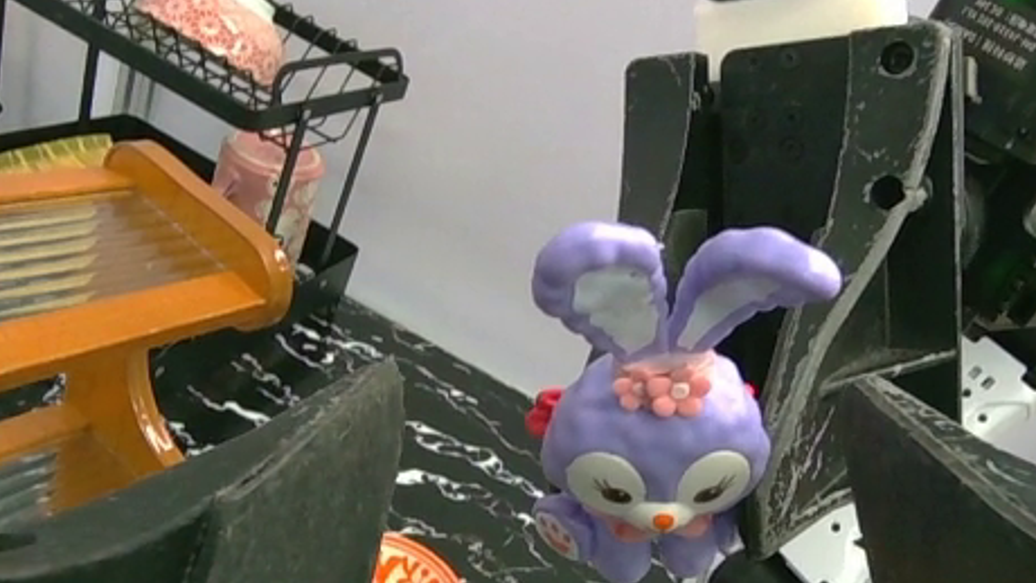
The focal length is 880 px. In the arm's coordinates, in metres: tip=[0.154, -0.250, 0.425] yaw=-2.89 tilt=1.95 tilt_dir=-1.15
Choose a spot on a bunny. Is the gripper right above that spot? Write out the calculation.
Bunny: pixel (656, 431)
Going straight down, the gripper lands at: (567, 506)
Offset right in the picture ≈ 0.001 m
Offset up in the picture ≈ -0.020 m (measured parallel to the ground, though from here the point appears above the landing spot)
Picture right, in the arm's axes = (cos(yaw), sin(yaw)) = (cos(-2.89), sin(-2.89)) = (-0.969, -0.249)
Picture up, in the arm's axes = (-sin(yaw), cos(yaw)) = (0.249, -0.969)
Move = offset right × picture right + offset up × picture up = 0.001 × (-0.969, -0.249) + (-0.020) × (0.249, -0.969) = (-0.006, 0.019) m
Goal = tip + move = (0.154, -0.250) + (-0.006, 0.019) = (0.148, -0.231) m
Distance to move = √((-0.006)² + 0.019²) = 0.01992 m
Lined up (within 0.02 m)? 0.01992 < 0.02, so yes
